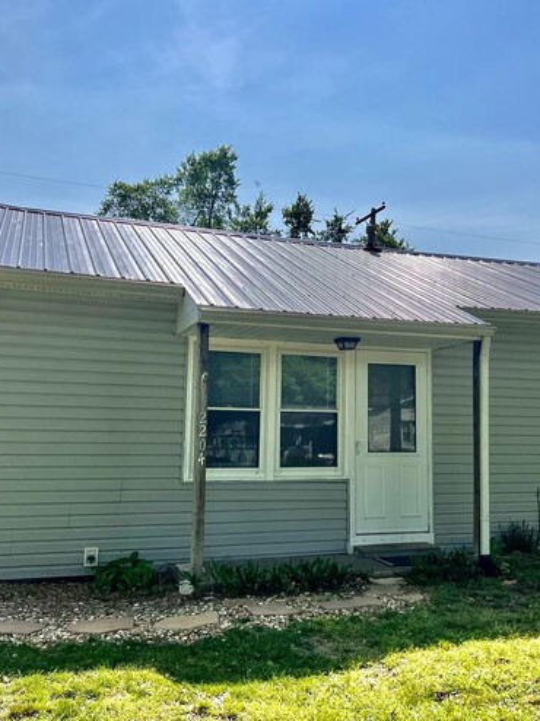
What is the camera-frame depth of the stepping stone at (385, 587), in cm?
561.9
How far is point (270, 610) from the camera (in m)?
4.965
